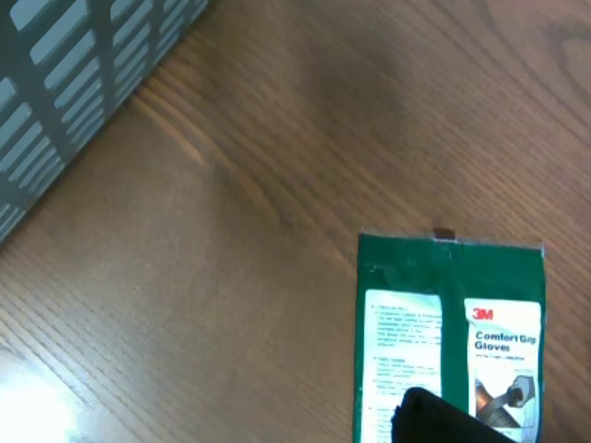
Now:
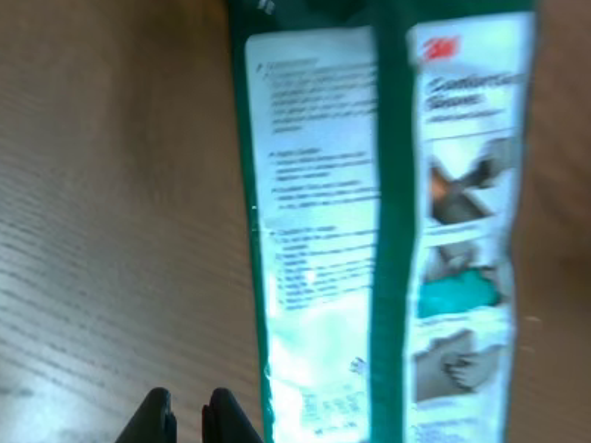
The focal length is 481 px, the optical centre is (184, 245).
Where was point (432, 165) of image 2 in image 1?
[478, 384]
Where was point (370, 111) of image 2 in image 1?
[437, 343]
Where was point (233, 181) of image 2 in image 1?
[348, 370]
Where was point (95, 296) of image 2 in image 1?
[251, 426]
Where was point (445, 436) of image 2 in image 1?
out of view
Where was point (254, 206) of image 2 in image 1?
[360, 388]
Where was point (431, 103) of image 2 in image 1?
[477, 345]
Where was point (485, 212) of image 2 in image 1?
[517, 424]
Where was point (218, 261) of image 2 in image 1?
[332, 420]
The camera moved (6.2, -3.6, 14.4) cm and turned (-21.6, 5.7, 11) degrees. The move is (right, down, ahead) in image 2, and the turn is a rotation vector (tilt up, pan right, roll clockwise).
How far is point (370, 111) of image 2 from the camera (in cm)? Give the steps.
Same point in image 1: (437, 343)
Lens distortion: small
Without the rotation = (437, 343) rotated by (21.6, -5.7, -11) degrees = (378, 116)
Disparity in x = 378 - 370 = 8 px, too small to triangulate
Depth: about 20.5 cm
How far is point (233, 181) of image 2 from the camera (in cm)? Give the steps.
Same point in image 1: (348, 370)
Lens distortion: small
Without the rotation = (348, 370) rotated by (21.6, -5.7, -11) degrees = (297, 158)
Disparity in x = 297 - 233 = 64 px
Pixels from centre = 297 - 184 = 113 px
Depth = (focal length * move right - pixels from centre * move ahead) / disparity = (481 * 6.2 - 113 * 14.4) / 64 = (2982.2 - 1627.2) / 64 = 1355 / 64 = 21.2 cm
